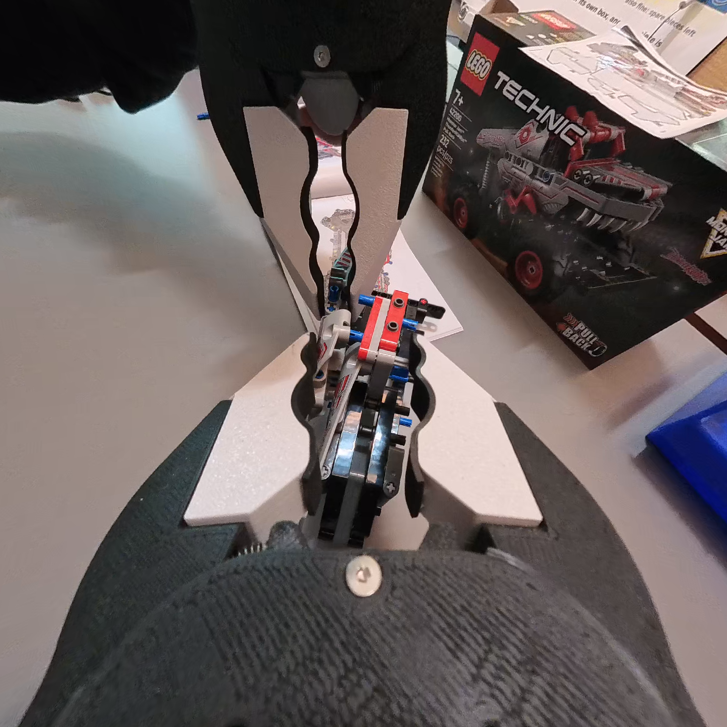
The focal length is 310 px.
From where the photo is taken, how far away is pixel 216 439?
3.10 inches

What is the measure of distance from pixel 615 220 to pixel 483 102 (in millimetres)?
147

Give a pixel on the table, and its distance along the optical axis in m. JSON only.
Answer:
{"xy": [138, 314], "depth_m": 0.234}

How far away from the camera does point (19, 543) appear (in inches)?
6.36

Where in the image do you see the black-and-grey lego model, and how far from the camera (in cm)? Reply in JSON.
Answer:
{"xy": [364, 417], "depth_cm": 15.3}

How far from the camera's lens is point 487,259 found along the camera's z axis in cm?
31.3

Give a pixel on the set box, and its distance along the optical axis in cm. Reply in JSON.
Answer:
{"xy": [582, 204], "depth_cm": 22.0}

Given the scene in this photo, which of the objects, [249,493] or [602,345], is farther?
[602,345]

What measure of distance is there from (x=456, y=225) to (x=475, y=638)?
0.35m

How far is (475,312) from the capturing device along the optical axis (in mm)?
280

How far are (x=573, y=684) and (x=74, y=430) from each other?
0.843ft

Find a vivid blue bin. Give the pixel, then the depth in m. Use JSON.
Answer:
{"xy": [692, 444], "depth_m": 0.200}

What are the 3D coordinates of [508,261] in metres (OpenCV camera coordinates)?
(0.139, -0.097, 0.292)

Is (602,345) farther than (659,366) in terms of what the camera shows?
No

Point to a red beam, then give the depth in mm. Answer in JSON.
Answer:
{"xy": [387, 326], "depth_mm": 145}

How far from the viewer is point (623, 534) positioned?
0.20 m

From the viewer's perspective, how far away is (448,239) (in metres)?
0.32

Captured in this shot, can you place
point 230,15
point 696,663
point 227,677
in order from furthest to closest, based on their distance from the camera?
point 696,663, point 230,15, point 227,677

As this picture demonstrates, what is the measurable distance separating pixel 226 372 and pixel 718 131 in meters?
0.35

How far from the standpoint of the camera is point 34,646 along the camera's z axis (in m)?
0.14

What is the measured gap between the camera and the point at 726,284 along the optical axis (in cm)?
17.5

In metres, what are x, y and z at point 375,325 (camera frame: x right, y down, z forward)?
(0.005, -0.018, 0.145)
